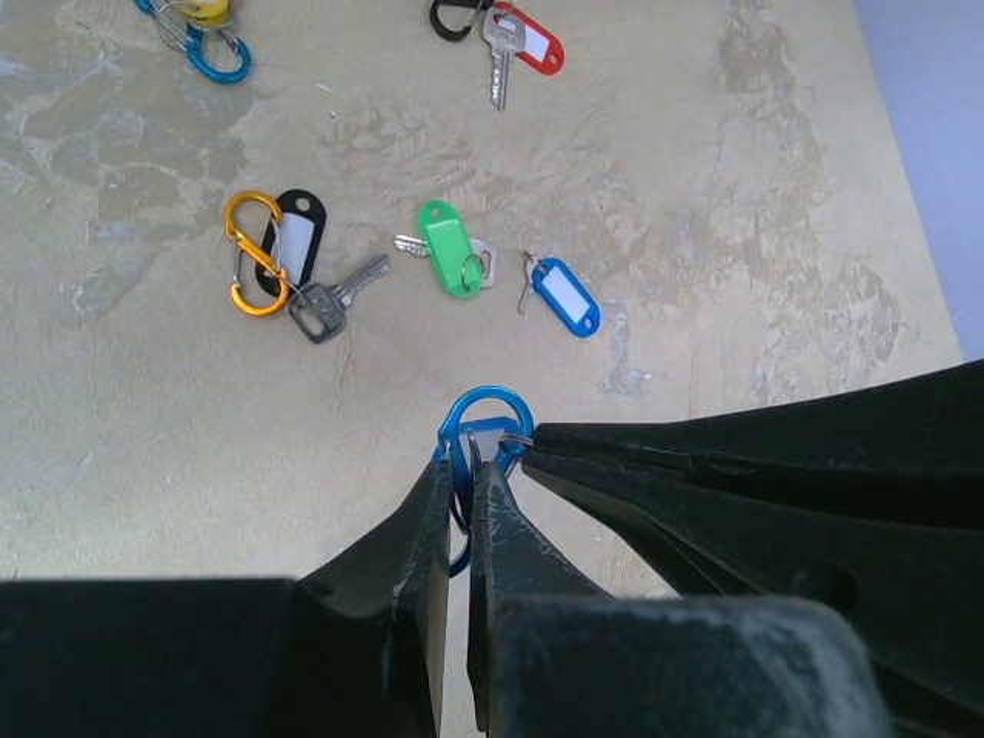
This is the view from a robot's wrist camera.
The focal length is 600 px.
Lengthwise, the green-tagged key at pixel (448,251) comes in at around 5 cm.
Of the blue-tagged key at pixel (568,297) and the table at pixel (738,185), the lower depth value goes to the blue-tagged key.
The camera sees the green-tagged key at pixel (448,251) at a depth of 28 cm.
